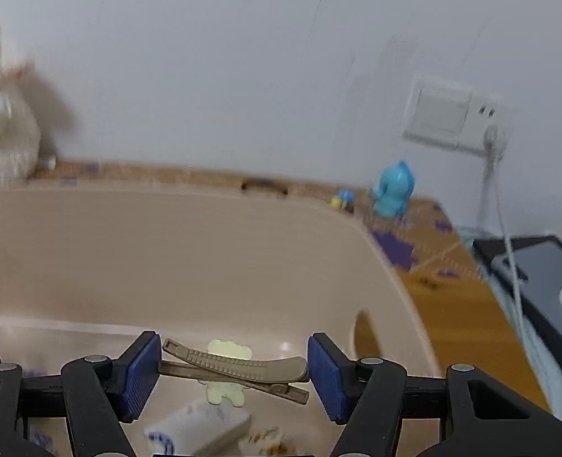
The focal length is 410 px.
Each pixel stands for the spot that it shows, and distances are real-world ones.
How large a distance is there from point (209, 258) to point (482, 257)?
0.441 m

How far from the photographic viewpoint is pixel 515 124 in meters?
0.534

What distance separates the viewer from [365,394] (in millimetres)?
83

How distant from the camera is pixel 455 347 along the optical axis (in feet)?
1.075

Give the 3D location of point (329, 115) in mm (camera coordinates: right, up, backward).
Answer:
(66, 147, -531)

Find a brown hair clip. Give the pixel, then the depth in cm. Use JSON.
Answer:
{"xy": [238, 365], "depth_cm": 13.5}

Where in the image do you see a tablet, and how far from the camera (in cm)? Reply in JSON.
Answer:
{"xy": [546, 282], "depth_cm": 49.5}

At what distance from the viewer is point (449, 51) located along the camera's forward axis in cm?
48.5

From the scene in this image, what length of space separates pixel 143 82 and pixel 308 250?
368 mm

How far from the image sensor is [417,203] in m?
0.564

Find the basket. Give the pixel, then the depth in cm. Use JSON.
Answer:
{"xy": [127, 212], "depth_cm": 24.6}

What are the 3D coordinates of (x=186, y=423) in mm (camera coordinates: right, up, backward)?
(-53, -112, -216)

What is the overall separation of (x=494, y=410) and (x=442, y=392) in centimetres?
1.4

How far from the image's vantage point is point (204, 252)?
263mm

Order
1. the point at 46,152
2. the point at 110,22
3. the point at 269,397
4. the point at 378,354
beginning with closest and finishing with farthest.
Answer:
the point at 378,354 → the point at 269,397 → the point at 110,22 → the point at 46,152

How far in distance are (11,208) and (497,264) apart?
1.827 ft

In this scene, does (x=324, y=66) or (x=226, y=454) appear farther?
(x=324, y=66)

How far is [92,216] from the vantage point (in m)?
0.243

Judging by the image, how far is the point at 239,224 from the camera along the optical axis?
25.7 cm

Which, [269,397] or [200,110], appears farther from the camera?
[200,110]
